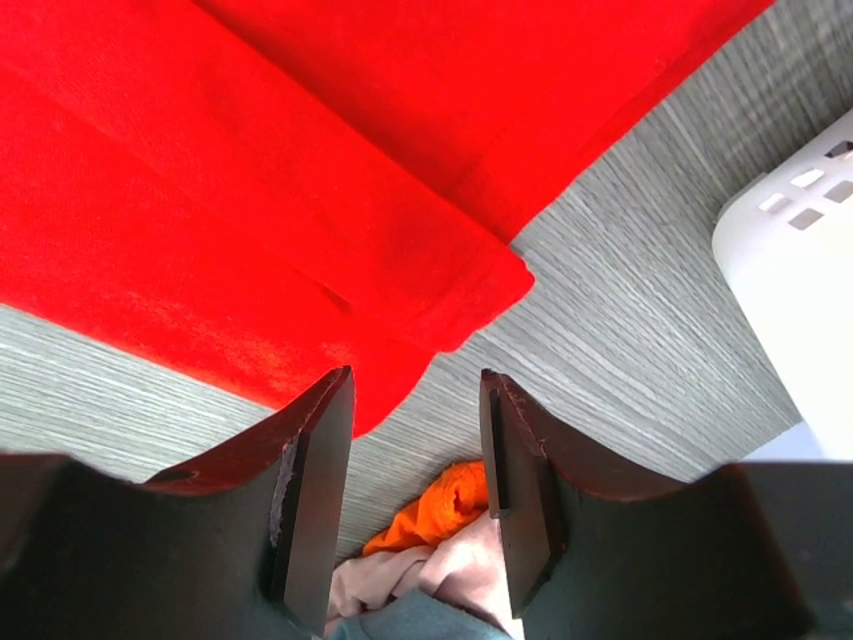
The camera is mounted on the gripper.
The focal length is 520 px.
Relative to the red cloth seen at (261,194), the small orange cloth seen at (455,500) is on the right in the image.
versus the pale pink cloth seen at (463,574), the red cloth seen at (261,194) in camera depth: closer
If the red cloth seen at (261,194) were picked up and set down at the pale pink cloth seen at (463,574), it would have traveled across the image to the right.
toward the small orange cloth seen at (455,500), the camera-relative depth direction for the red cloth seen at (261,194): farther
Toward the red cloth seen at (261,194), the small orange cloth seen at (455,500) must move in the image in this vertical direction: up.
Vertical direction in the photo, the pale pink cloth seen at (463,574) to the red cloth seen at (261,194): up.
